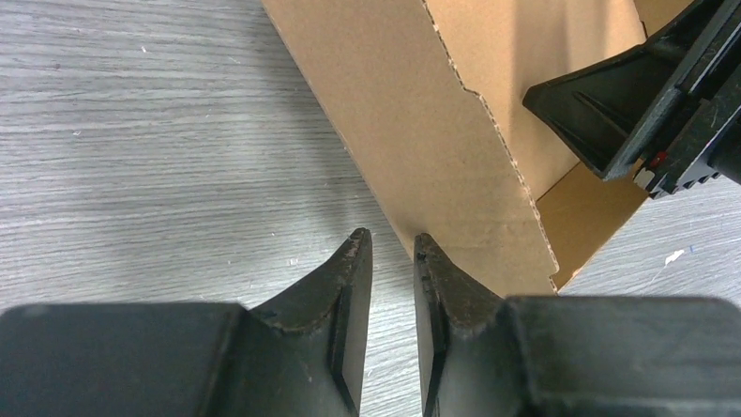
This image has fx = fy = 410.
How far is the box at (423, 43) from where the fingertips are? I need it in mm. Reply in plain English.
Right now, the box at (423, 43) is 70 mm from the gripper tips.
